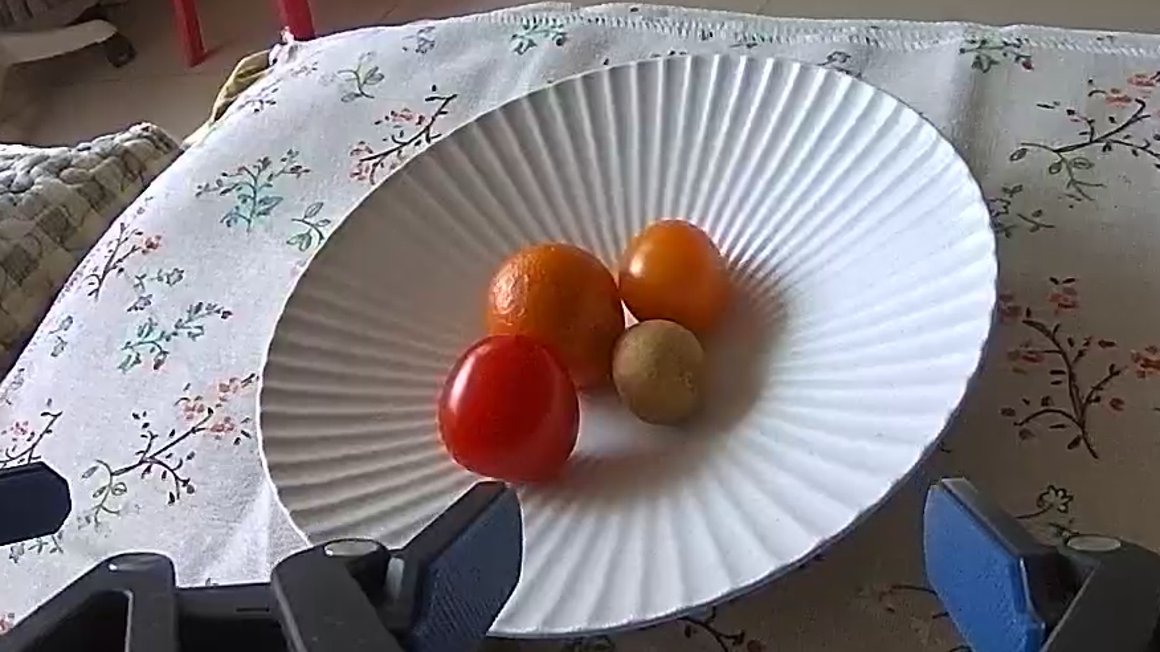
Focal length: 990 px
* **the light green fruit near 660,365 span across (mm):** 24
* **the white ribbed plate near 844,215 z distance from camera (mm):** 283
